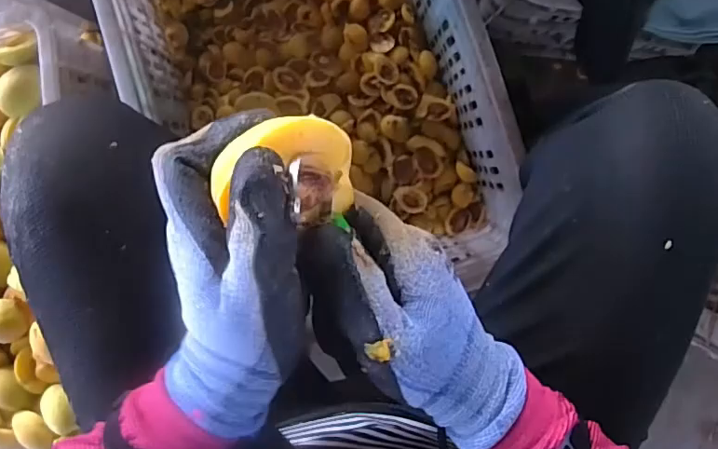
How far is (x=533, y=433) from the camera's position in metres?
0.273

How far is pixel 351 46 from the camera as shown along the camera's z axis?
0.688 meters

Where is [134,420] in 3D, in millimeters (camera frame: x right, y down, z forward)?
(-105, 98, 253)

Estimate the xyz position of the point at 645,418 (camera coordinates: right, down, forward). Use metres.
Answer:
(0.213, 0.139, 0.360)

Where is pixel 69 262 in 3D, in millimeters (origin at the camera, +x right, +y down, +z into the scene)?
(-177, 25, 321)

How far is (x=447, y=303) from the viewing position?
259mm

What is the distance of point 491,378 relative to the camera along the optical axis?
274 mm

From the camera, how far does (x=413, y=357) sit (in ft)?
0.815

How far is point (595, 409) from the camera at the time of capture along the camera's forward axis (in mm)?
334

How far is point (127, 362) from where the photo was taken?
0.335 meters

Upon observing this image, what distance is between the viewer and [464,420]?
0.893 ft

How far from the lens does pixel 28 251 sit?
323 mm
